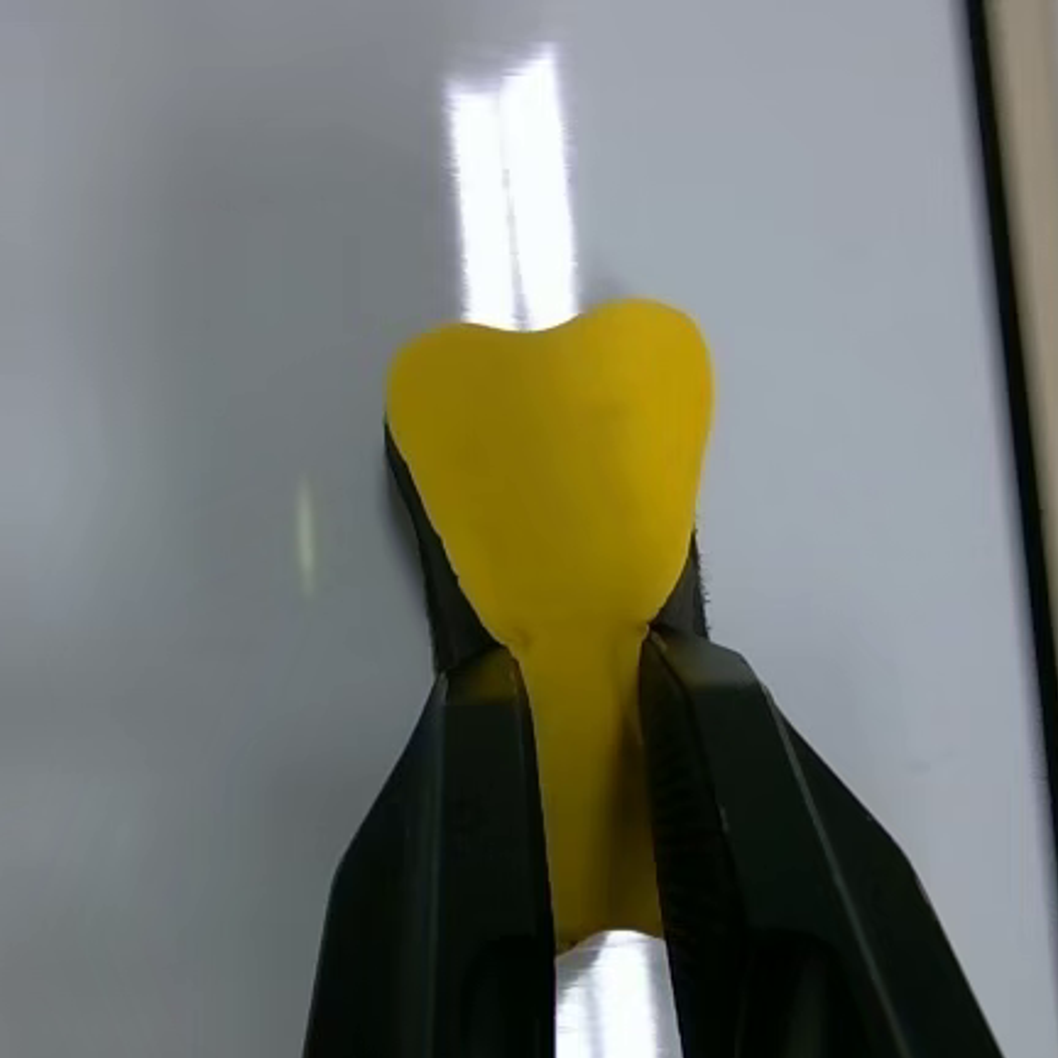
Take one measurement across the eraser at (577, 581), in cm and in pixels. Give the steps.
Real size ≈ 6.1 cm
Edges: (541, 332), (626, 918)
Size in the image = √((626 − 541)² + (918 − 332)²) = 592 px
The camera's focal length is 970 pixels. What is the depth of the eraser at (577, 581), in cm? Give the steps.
Depth = focal length × real size / size in the image = 970 × 6.1 / 592 = 10.0 cm
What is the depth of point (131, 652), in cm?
11.5
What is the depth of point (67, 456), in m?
0.12
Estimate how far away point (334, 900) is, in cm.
6.7
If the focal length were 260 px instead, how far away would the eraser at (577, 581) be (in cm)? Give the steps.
Depth = focal length × real size / size in the image = 260 × 6.1 / 592 = 2.7 cm
